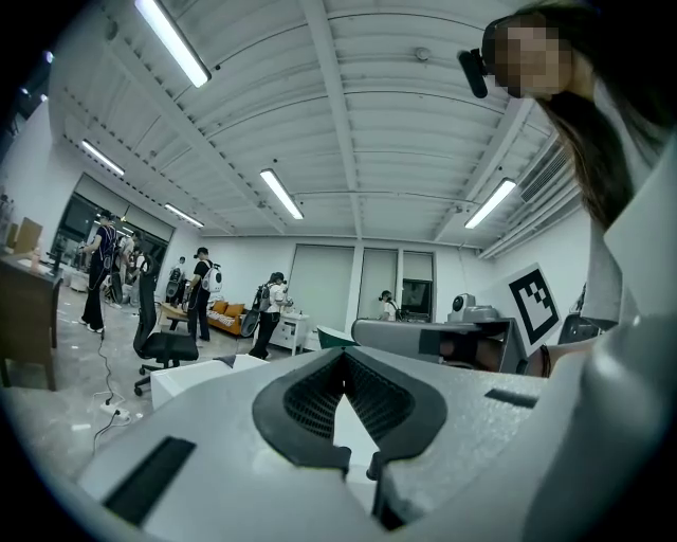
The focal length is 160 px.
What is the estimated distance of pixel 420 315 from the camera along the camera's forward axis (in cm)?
328.1

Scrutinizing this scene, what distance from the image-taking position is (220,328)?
327.6cm

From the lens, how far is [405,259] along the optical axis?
3.642m

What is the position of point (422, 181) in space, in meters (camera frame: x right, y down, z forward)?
(1.221, -1.306, 2.036)

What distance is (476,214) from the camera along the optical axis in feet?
6.323

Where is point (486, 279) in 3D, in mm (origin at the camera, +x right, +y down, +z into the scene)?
(3435, 247, 2982)

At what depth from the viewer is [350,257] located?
3.887m

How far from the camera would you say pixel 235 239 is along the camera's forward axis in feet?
14.916

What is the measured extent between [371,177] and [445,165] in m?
1.054

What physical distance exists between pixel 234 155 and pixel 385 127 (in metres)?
2.172

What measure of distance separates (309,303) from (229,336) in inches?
80.98

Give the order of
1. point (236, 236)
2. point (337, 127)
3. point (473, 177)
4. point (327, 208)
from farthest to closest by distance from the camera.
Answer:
point (236, 236)
point (327, 208)
point (473, 177)
point (337, 127)

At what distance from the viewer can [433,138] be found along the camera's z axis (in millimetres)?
1356

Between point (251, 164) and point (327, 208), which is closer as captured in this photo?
point (251, 164)

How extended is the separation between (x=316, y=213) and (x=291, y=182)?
3.108 feet

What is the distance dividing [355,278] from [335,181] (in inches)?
83.08

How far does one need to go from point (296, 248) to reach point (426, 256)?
3330mm

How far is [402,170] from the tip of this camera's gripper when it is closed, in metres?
2.475

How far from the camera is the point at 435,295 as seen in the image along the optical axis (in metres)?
3.194

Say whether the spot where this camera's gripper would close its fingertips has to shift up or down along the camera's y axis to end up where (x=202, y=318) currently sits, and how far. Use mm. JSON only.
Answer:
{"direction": "down", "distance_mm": 822}

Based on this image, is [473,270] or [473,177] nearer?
[473,177]

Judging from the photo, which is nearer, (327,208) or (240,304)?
(327,208)

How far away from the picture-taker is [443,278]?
3.224 metres

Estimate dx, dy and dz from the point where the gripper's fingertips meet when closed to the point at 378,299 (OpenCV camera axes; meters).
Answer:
(0.859, 0.620, 3.434)

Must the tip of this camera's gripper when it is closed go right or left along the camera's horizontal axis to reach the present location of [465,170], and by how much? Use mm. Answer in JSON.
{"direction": "right", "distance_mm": 1697}

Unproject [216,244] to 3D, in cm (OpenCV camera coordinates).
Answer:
(-425.5, -88.0, 465.3)

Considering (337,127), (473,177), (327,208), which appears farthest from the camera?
(327,208)
